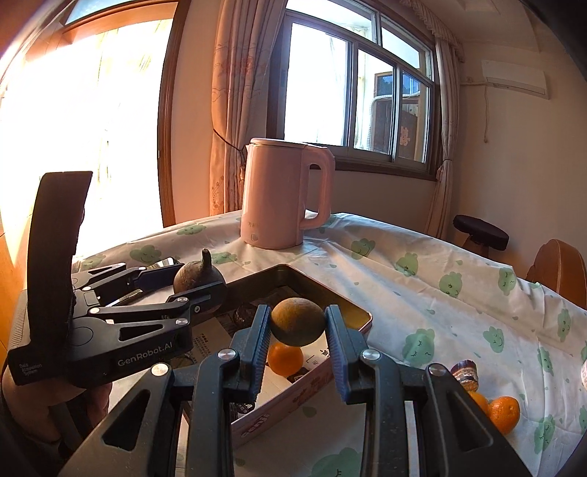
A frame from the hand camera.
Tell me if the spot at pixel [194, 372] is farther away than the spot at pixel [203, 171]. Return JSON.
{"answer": false}
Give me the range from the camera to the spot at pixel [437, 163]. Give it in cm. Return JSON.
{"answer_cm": 182.8}
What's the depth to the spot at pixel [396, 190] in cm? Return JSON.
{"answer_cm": 168.1}
